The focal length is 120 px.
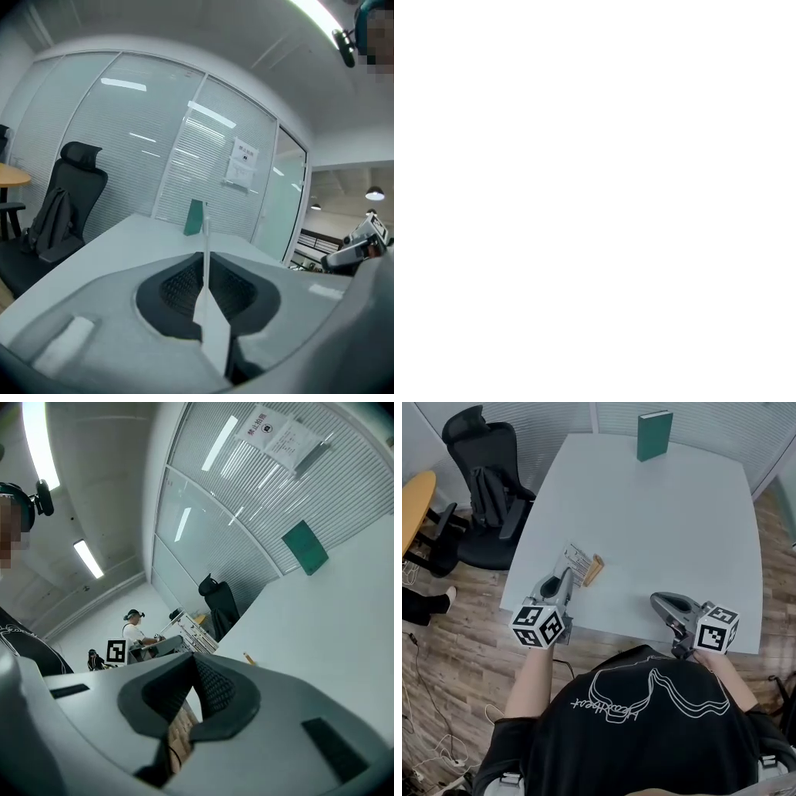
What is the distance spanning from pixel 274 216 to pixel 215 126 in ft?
4.39

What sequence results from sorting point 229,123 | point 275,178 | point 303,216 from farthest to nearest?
point 303,216
point 275,178
point 229,123

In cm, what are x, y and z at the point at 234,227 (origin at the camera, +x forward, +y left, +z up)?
(115.7, -38.8, -32.2)

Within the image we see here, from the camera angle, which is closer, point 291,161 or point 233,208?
point 233,208

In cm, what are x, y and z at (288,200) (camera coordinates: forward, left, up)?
(143.2, -136.6, -5.8)

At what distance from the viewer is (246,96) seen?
1.09 m

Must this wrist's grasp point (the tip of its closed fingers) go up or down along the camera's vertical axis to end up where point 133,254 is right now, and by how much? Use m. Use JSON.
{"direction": "down", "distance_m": 0.171}

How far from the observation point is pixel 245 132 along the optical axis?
112.4 centimetres

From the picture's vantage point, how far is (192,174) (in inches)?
40.24

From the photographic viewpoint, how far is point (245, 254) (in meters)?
0.67

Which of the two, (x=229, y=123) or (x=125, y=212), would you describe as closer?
(x=125, y=212)

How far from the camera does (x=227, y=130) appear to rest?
3.520 feet

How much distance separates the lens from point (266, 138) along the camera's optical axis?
120.3 cm

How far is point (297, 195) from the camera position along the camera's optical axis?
1488 mm

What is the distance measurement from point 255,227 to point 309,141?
1.98 metres

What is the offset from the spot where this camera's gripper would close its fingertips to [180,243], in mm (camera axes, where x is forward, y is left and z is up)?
(520, 113, -211)

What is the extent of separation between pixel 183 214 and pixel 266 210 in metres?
1.03

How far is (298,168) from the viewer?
147.9 cm

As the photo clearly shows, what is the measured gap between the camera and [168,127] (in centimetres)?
94.6

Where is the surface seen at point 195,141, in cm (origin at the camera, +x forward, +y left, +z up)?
(100.8, 1.6, 51.5)

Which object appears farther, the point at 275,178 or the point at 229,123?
the point at 275,178

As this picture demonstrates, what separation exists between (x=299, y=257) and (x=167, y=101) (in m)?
3.08

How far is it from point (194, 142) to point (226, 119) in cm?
46.9

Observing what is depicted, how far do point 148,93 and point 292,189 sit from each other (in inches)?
86.94

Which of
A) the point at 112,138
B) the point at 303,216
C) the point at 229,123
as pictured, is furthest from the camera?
the point at 303,216

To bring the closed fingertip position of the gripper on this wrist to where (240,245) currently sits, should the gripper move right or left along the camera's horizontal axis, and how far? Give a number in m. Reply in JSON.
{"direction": "right", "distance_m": 0.331}

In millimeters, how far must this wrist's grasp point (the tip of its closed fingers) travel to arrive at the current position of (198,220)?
757
